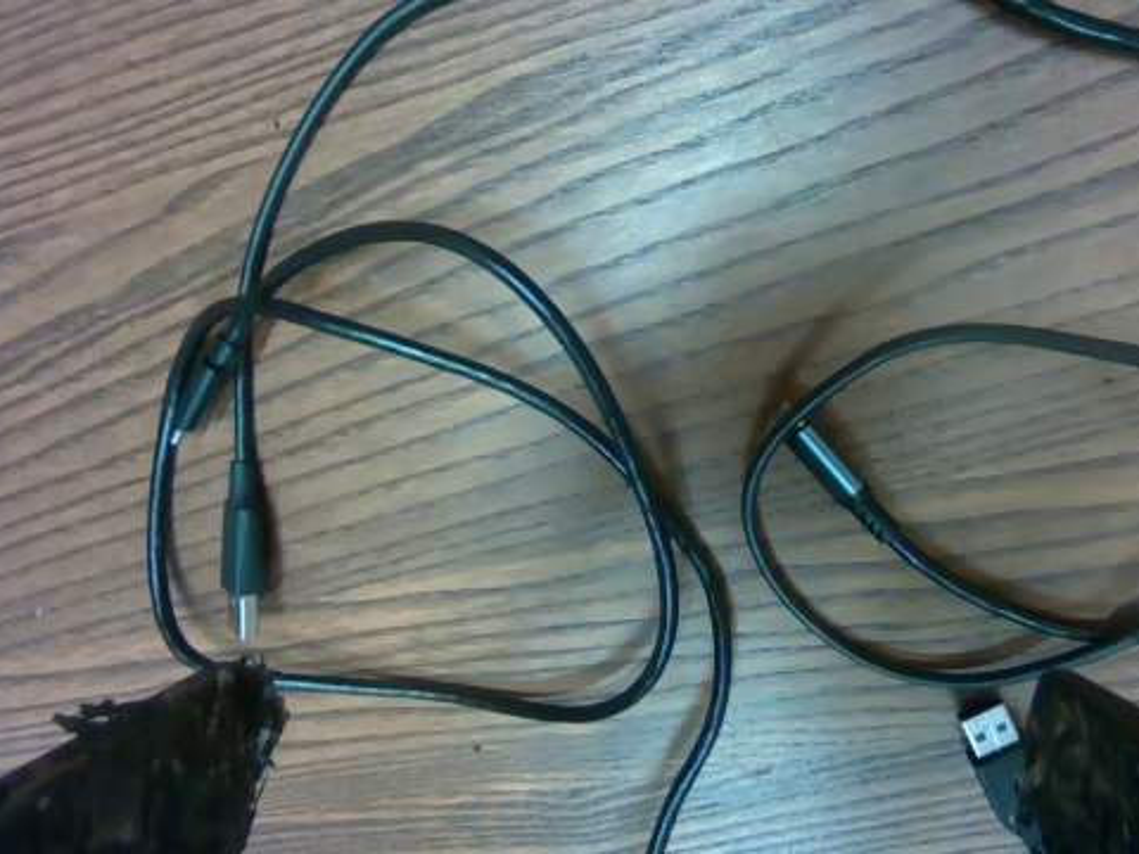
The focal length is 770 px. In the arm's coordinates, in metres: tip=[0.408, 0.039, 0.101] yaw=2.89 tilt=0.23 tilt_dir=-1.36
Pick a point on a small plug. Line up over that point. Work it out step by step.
Small plug: at (243, 556)
Going straight down, the gripper lands at: (700, 466)
Error right in the image ≈ -0.124 m
Error up in the image ≈ -0.029 m
Image right, in the arm's axes = (cos(yaw), sin(yaw)) = (cos(2.89), sin(2.89)) = (-0.969, 0.249)
Image up, in the arm's axes = (-sin(yaw), cos(yaw)) = (-0.249, -0.969)
Move = error right × image right + error up × image up = -0.124 × (-0.969, 0.249) + (-0.029) × (-0.249, -0.969) = (0.127, -0.003) m
Goal = tip + move = (0.408, 0.039) + (0.127, -0.003) = (0.535, 0.036) m
Distance to move = √(0.127² + (-0.003)²) = 0.127 m
Lined up already (within 0.02 m)? 0.127 ≥ 0.02, so no
